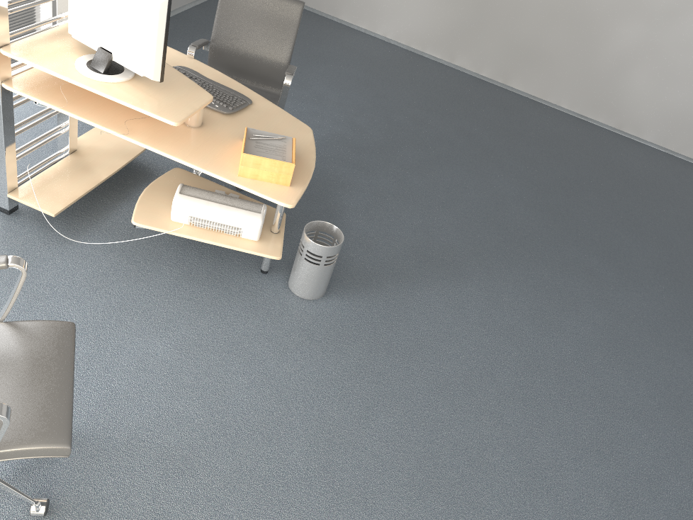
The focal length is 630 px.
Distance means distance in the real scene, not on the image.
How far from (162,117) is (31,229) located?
1.09 metres

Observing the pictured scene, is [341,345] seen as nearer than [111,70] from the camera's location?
No

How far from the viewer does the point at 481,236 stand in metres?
4.25

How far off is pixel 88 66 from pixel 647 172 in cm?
509

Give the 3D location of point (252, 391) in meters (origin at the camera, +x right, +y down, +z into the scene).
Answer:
(-0.41, 0.58, 2.76)

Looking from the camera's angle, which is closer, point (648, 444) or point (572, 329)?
point (648, 444)

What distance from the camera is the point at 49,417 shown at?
5.96 ft

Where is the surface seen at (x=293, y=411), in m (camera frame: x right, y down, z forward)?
(-0.23, 0.66, 2.74)

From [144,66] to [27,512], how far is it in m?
1.75

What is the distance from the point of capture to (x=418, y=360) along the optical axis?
3185 mm

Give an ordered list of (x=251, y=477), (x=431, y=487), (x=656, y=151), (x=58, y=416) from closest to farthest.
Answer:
1. (x=58, y=416)
2. (x=251, y=477)
3. (x=431, y=487)
4. (x=656, y=151)

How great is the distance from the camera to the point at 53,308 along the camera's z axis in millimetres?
2803

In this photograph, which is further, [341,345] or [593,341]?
[593,341]

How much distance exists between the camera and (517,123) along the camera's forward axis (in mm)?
5946

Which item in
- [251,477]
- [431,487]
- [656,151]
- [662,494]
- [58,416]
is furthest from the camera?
[656,151]

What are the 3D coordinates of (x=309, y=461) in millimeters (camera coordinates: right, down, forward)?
(-152, 823, 2570)

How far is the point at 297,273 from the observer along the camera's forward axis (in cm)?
324

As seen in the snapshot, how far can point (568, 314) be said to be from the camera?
12.6ft

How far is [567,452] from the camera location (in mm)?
2991

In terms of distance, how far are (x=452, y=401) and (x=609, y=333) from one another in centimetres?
135

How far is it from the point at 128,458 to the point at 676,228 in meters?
4.62

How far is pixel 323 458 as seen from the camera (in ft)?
8.54

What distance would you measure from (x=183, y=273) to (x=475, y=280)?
174 cm
